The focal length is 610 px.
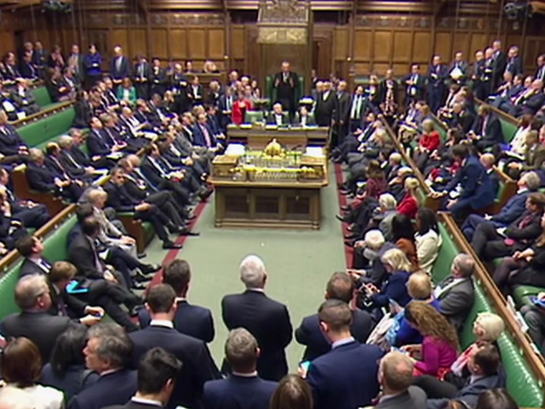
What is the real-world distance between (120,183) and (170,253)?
39.3 inches

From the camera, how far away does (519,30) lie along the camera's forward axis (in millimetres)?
14291

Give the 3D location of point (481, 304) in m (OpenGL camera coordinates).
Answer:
(1.37, -0.66, -3.93)

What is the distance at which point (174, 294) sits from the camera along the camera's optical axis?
3.10 meters

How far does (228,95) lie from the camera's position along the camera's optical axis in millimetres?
12505

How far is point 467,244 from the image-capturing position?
479 centimetres

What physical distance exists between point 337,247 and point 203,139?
4.42 metres

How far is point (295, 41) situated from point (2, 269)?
1003cm

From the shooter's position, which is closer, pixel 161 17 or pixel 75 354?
pixel 75 354

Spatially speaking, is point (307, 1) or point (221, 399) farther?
point (307, 1)

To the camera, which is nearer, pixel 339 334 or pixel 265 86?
pixel 339 334

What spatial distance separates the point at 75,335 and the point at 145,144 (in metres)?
7.30

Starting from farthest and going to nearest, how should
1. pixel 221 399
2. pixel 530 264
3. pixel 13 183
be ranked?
1. pixel 13 183
2. pixel 530 264
3. pixel 221 399

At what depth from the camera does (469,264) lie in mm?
4047

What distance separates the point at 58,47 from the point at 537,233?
1219cm

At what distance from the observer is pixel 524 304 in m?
4.64

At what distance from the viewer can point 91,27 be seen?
1566 cm

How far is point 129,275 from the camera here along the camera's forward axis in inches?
237

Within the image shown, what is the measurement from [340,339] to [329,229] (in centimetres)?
506

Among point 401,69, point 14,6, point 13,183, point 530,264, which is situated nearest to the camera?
point 530,264

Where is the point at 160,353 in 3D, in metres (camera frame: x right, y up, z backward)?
(-0.43, -0.58, -2.35)

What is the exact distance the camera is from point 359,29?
15.1 m

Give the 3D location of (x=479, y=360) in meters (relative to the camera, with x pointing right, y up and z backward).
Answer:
(0.97, -0.74, -2.82)
